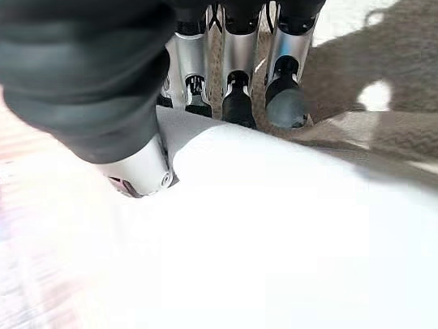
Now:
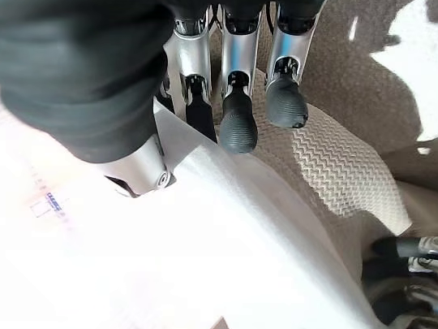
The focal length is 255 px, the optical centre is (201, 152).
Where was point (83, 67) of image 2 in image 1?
on the gripper
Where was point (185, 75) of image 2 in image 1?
moved
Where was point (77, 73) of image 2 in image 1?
on the gripper
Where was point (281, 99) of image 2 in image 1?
on the gripper
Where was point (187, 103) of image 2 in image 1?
moved
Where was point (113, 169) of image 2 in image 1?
on the gripper
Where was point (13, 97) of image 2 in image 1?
on the gripper
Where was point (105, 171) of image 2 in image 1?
on the gripper
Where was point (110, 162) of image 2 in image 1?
on the gripper
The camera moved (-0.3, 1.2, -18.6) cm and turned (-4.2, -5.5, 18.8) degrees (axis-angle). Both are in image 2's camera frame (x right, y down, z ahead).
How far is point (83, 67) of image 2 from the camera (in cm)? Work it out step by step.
Same point in image 1: it moves with the camera, so can't triangulate
Depth by eye ≈ 5.0 cm
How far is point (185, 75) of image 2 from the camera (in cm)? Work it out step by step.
Same point in image 1: it moved, so can't triangulate
Depth by eye ≈ 14.4 cm
